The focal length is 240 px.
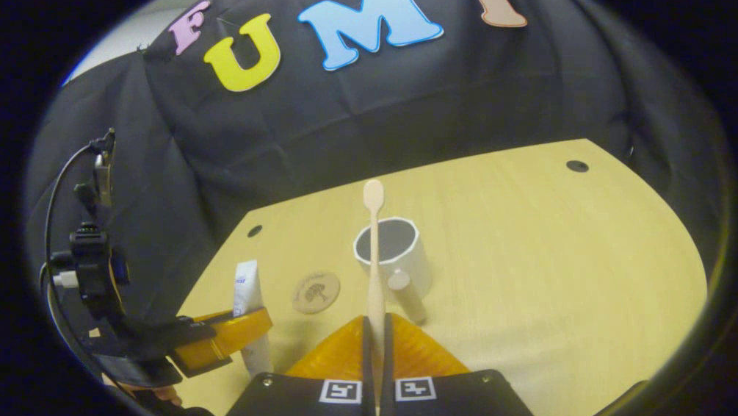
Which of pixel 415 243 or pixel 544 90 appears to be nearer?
pixel 415 243

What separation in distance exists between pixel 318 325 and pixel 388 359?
25.8cm

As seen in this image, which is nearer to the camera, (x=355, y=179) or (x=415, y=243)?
(x=415, y=243)

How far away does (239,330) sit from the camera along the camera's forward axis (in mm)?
179

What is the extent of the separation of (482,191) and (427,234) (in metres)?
0.166

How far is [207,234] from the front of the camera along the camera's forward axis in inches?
33.98

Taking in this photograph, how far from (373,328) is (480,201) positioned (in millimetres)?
373

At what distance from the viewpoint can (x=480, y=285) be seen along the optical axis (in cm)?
26.5

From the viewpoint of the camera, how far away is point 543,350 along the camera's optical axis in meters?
0.150

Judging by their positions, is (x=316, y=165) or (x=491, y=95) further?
(x=316, y=165)

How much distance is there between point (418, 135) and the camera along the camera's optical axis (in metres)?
0.632

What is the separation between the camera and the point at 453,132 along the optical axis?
59.9 cm

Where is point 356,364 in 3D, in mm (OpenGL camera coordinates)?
(-6, -77, -82)

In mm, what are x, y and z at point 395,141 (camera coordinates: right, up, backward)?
(76, 220, -660)

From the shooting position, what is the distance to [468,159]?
1.938 feet

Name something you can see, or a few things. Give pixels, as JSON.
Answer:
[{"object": "toothbrush", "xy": [373, 242]}]

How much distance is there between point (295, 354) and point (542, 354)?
0.314 m

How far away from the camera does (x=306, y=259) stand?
0.453 metres
